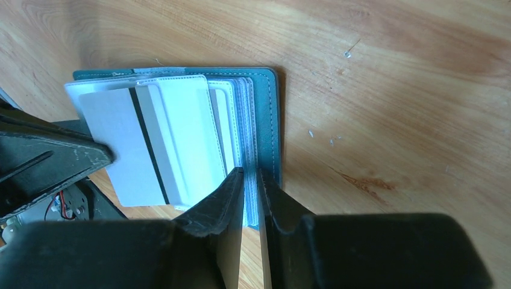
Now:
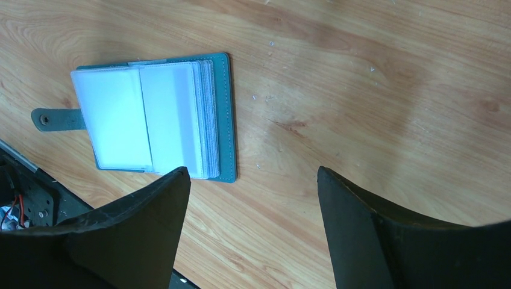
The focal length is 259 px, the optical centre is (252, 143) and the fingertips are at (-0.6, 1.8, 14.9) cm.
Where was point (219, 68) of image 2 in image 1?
[262, 91]
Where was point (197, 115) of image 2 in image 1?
[233, 154]
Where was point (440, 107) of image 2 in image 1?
out of view
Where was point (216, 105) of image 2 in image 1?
[257, 142]
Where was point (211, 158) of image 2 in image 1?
[251, 204]
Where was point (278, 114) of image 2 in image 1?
[348, 163]
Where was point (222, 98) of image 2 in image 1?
[266, 133]
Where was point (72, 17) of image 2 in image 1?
[84, 2]
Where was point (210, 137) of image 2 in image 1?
[249, 184]
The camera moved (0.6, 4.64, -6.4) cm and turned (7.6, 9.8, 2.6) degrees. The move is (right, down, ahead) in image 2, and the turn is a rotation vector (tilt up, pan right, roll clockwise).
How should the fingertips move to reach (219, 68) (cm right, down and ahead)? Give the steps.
Same point in image 1: (262, 91)
Lens distortion: small
Corrected for the turn = (262, 91) rotated by (-7.6, -9.8, -2.6) degrees = (216, 126)
Parallax in y = 126 - 68 = 58 px
Pixels from centre = 126 - 143 = -17 px
Depth = (focal length × move down - pixels from centre × move ahead) / parallax = (259 × 4.64 - (-17) × (-6.4)) / 58 = (1201.76 - 108.8) / 58 = 1092.96 / 58 = 18.8 cm
Right of the camera = (x - centre x) × depth / focal length = (219 - 252) × 18.8 / 259 = -2.4 cm
Down from the camera = (y - centre y) × depth / focal length = (68 - 143) × 18.8 / 259 = -5.4 cm
From the fingertips = (right, down, depth) - fingertips = (-2.4, -5.4, 18.8) - (-0.6, 1.8, 14.9) = (-1.8, -7.2, 3.9) cm
Between the fingers? no
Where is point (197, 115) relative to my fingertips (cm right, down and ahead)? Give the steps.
Same point in image 1: (233, 154)
Lens distortion: small
Corrected for the turn = (233, 154) rotated by (-7.6, -9.8, -2.6) degrees = (188, 192)
Parallax in y = 192 - 115 = 77 px
Pixels from centre = 192 - 143 = 49 px
Depth = (focal length × move down - pixels from centre × move ahead) / parallax = (259 × 4.64 - 49 × (-6.4)) / 77 = (1201.76 - (-313.6)) / 77 = 1515.36 / 77 = 19.7 cm
Right of the camera = (x - centre x) × depth / focal length = (197 - 252) × 19.7 / 259 = -4.2 cm
Down from the camera = (y - centre y) × depth / focal length = (115 - 143) × 19.7 / 259 = -2.1 cm
From the fingertips = (right, down, depth) - fingertips = (-4.2, -2.1, 19.7) - (-0.6, 1.8, 14.9) = (-3.6, -3.9, 4.8) cm
Between the fingers? no
